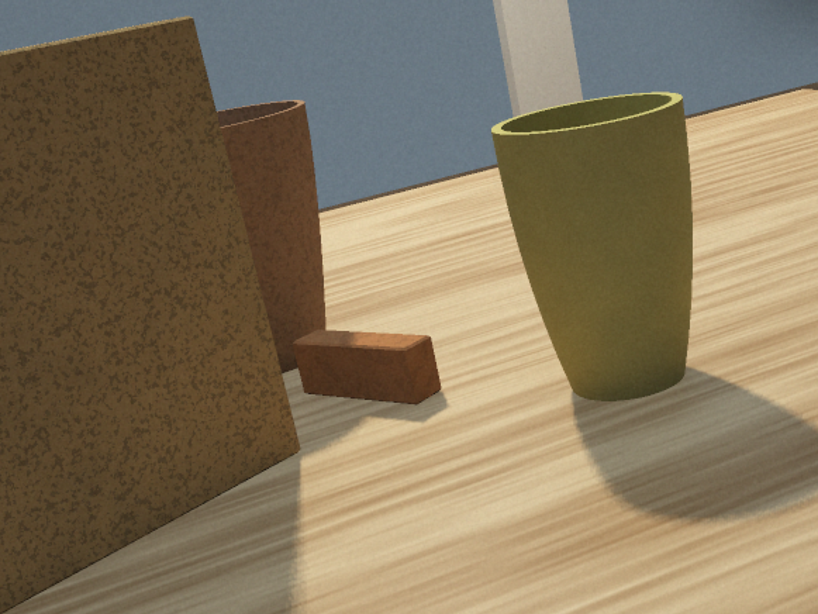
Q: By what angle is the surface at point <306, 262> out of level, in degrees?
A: 81
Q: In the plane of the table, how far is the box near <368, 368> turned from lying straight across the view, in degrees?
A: 40
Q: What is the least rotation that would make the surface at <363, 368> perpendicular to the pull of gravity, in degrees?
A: 90
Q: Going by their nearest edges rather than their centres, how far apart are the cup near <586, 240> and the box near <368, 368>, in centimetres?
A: 4.1
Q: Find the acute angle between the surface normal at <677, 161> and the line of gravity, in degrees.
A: 87
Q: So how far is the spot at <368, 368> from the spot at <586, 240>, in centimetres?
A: 9.9
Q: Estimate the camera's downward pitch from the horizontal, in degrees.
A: 15
